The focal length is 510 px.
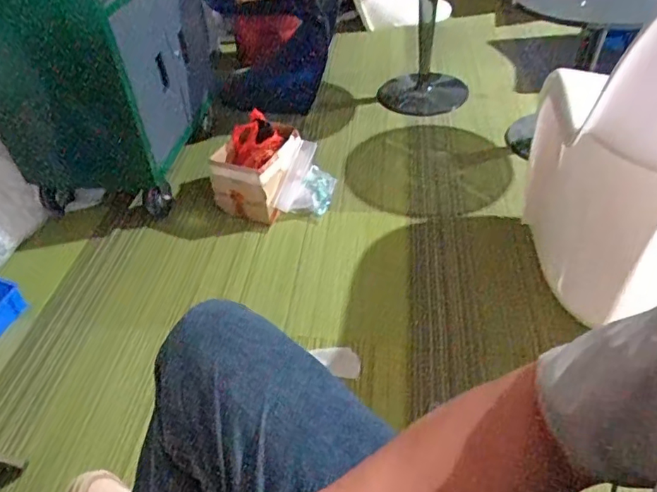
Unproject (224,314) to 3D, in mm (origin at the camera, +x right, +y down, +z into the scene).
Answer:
(-101, 67, 492)

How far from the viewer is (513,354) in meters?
1.429

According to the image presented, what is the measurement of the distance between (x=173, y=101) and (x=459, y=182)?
0.961 metres

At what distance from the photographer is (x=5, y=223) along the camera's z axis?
1.531 m

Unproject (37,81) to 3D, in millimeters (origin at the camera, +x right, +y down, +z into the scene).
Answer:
(-813, -461, 1383)

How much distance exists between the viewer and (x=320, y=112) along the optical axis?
1.956 metres

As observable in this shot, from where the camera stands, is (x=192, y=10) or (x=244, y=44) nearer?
(x=192, y=10)

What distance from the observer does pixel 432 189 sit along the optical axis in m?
1.675

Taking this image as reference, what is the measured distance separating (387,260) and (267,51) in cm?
136.7

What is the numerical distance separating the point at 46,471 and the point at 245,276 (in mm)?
752

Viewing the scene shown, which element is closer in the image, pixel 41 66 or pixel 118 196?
pixel 41 66

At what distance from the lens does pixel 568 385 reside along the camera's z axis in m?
0.321

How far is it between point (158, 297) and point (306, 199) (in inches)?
21.56

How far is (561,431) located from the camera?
32.8 centimetres

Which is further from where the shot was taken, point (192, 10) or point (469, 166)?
point (192, 10)

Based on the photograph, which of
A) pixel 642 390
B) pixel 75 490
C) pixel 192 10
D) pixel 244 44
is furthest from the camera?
pixel 244 44

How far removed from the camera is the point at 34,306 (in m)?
1.458

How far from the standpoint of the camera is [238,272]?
5.244 feet

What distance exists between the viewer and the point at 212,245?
1.548m

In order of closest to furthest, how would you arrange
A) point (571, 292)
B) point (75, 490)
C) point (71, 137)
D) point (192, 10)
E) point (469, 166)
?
point (75, 490), point (571, 292), point (71, 137), point (469, 166), point (192, 10)

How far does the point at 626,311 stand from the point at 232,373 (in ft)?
5.326

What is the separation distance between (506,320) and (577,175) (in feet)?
1.551

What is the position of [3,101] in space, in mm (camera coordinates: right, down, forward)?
(-949, -423, 1435)
